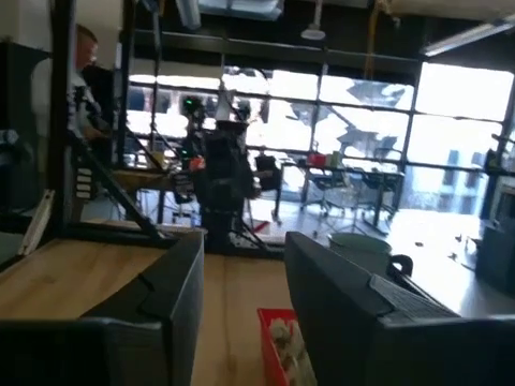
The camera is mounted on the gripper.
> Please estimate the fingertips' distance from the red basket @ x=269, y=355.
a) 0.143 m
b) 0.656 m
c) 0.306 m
c
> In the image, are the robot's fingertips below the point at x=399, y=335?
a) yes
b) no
b
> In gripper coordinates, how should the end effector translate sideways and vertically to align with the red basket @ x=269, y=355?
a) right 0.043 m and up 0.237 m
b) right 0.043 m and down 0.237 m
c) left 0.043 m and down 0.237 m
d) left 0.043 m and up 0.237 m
b
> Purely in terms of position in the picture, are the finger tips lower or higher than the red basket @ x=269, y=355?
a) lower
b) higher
b
